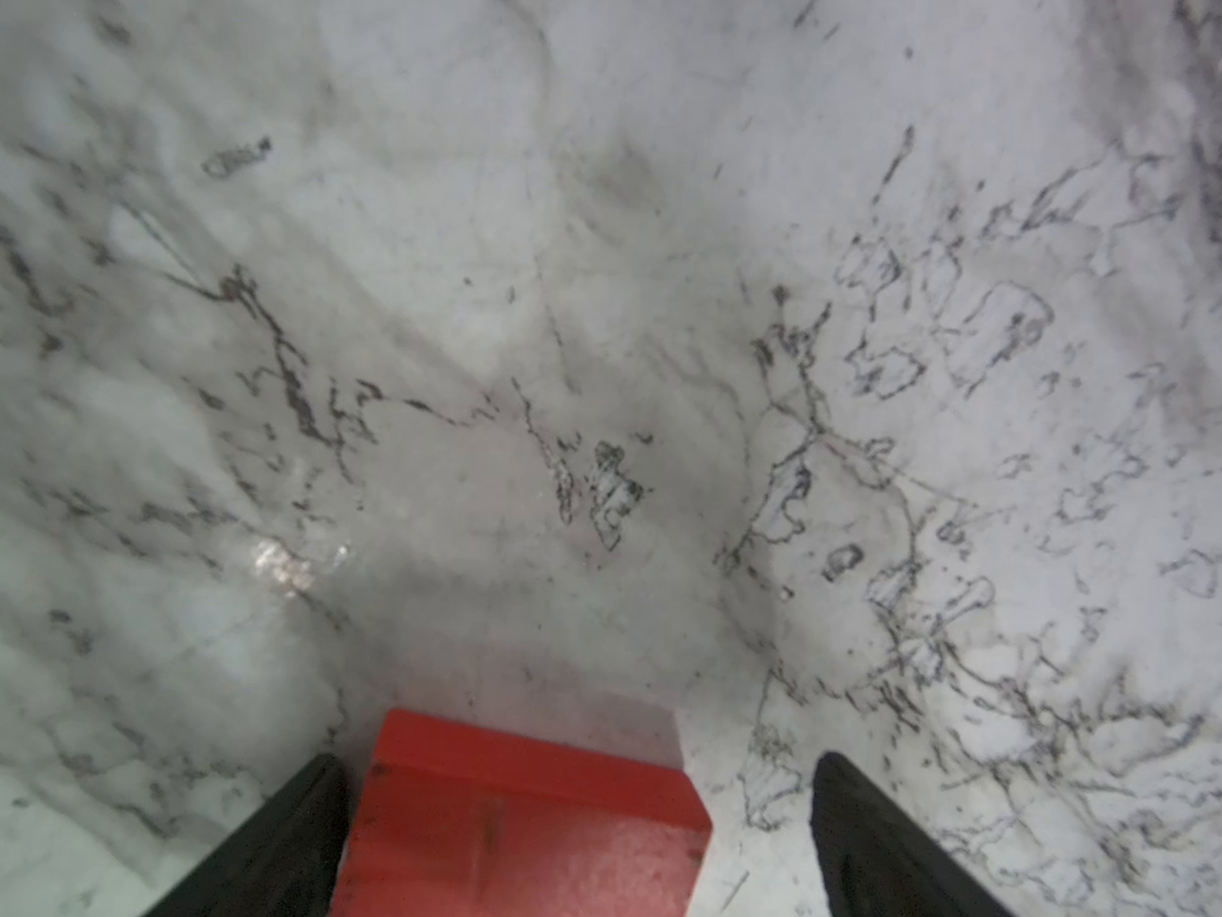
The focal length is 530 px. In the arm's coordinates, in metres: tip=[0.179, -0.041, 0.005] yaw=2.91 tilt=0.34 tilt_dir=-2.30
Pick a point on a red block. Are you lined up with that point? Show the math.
Red block: at (513, 839)
Going straight down, the gripper lands at: (569, 779)
Gap right in the picture ≈ -0.010 m
Gap up in the picture ≈ 0.001 m
Picture right, in the arm's axes = (cos(yaw), sin(yaw)) = (cos(2.91), sin(2.91)) = (-0.973, 0.230)
Picture up, in the arm's axes = (-sin(yaw), cos(yaw)) = (-0.230, -0.973)
Move = gap right * picture right + gap up * picture up = -0.010 * (-0.973, 0.230) + 0.001 * (-0.230, -0.973) = (0.010, -0.003) m
New position = tip + move = (0.179, -0.041) + (0.010, -0.003) = (0.189, -0.044) m
Length of the move = sqrt(0.010^2 + (-0.003)^2) = 0.010 m
Lined up (within 0.02 m)? 0.010 < 0.02, so yes
